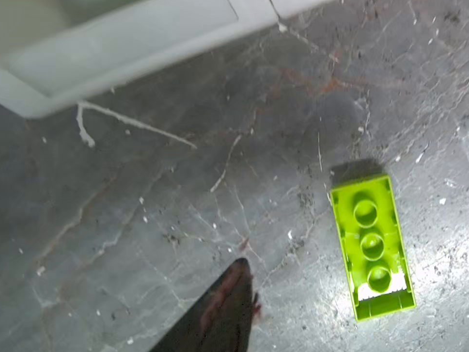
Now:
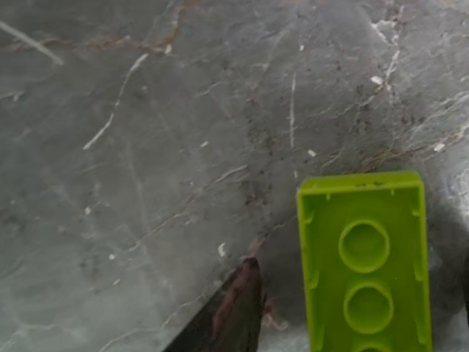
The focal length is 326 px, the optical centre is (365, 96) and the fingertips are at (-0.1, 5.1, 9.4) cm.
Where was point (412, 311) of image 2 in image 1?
[395, 244]
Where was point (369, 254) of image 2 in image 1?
[369, 218]
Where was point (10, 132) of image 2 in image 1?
[170, 189]
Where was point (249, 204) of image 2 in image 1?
[302, 206]
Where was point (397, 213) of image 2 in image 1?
[380, 193]
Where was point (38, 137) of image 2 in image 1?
[185, 189]
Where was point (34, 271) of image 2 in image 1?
[186, 266]
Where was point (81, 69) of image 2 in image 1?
[206, 149]
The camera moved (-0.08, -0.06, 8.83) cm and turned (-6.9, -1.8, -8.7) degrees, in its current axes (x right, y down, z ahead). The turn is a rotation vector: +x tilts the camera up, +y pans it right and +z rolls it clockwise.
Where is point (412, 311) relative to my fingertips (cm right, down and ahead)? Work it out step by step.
In image 1: (395, 244)
Lens distortion: small
With the camera's turn undone = (395, 244) rotated by (6.9, 1.8, 8.7) degrees = (385, 203)
Disparity in y = 203 - 311 = -108 px
Pixels from centre = 203 - 96 = 107 px
Depth = (focal length * move down - pixels from centre * move ahead) / disparity = (326 * (-0.06) - 107 * 8.83) / (-108) = (-19.56 - 944.81) / (-108) = -964.37 / (-108) = 8.9 cm
Right of the camera ~ 1.3 cm
Down from the camera ~ 5.5 cm
Offset = (right, down, depth) - fingertips = (1.3, 5.5, 8.9) - (-0.1, 5.1, 9.4) = (1.4, 0.4, -0.5) cm
Between the fingers? yes
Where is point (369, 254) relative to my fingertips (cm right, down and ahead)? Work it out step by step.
In image 1: (369, 218)
Lens distortion: small
With the camera's turn undone = (369, 218) rotated by (6.9, 1.8, 8.7) degrees = (364, 175)
Disparity in y = 175 - 254 = -79 px
Pixels from centre = 175 - 96 = 79 px
Depth = (focal length * move down - pixels from centre * move ahead) / disparity = (326 * (-0.06) - 79 * 8.83) / (-79) = (-19.56 - 697.57) / (-79) = -717.13 / (-79) = 9.1 cm
Right of the camera ~ 0.1 cm
Down from the camera ~ 4.1 cm
Offset = (right, down, depth) - fingertips = (0.1, 4.1, 9.1) - (-0.1, 5.1, 9.4) = (0.2, -1.0, -0.3) cm
Between the fingers? yes
